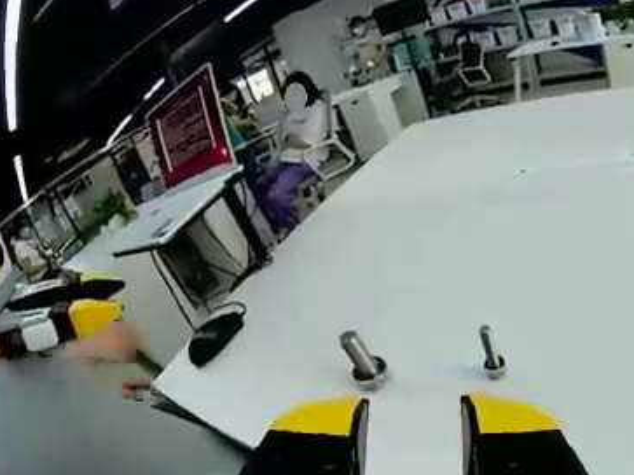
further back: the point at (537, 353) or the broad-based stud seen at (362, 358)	The broad-based stud seen at (362, 358).
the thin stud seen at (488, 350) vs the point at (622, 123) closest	The thin stud seen at (488, 350).
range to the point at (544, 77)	395.2 centimetres.
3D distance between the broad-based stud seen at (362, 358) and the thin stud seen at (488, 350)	12.1 centimetres.
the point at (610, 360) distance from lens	22.5 centimetres.
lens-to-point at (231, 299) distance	68.3 centimetres.
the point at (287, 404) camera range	38.5 centimetres.
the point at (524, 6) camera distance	362.8 centimetres.
